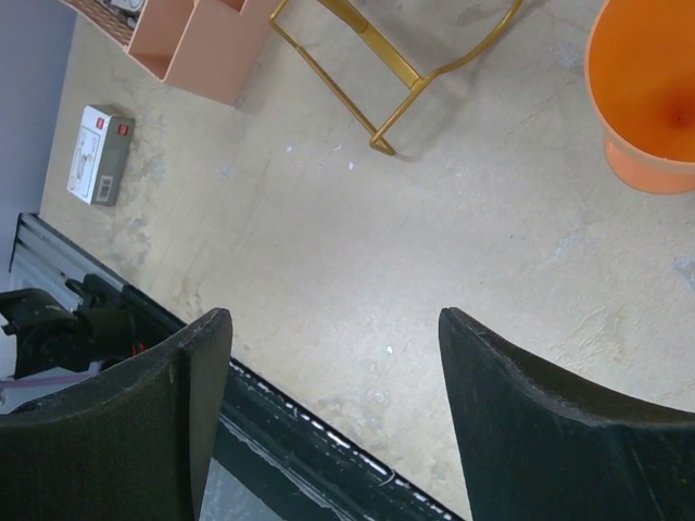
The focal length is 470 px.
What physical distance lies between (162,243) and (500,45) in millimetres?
411

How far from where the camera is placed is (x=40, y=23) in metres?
0.607

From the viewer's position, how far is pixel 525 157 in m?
0.350

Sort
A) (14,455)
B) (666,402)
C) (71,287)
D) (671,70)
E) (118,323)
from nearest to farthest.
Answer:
1. (14,455)
2. (671,70)
3. (666,402)
4. (118,323)
5. (71,287)

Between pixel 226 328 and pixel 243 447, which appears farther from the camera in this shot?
pixel 243 447

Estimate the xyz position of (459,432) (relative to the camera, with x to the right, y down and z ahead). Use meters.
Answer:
(0.030, 0.047, 0.127)

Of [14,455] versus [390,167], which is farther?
[390,167]

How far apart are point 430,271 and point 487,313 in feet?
0.182

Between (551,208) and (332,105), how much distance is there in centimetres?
21.0

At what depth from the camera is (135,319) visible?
563 millimetres

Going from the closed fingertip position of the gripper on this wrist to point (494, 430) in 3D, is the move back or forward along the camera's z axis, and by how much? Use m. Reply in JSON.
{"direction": "back", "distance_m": 0.051}

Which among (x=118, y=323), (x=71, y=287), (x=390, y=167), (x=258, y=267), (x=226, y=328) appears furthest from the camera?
(x=71, y=287)

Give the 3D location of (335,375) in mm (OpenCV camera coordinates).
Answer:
(-12, 106, 436)

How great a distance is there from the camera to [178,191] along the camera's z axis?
0.534m

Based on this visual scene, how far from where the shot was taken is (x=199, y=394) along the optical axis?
0.112 metres

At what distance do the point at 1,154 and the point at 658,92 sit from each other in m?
0.754

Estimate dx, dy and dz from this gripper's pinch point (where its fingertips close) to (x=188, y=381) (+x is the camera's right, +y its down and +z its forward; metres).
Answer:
(-0.032, 0.010, -0.044)

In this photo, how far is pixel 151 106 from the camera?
1.816 ft

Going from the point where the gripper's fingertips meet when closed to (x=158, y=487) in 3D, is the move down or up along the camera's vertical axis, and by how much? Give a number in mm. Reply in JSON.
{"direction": "down", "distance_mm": 26}

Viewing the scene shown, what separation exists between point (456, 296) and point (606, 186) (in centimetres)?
13.2

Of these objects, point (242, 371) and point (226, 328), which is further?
point (242, 371)

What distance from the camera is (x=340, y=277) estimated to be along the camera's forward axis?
1.414 feet

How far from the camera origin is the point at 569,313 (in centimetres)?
33.7

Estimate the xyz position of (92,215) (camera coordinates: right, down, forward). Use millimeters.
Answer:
(-338, -60, 617)

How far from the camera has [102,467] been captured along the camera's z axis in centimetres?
6.8

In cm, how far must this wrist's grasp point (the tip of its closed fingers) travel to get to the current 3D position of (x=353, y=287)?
27.6

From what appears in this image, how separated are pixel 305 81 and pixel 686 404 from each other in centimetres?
39.4
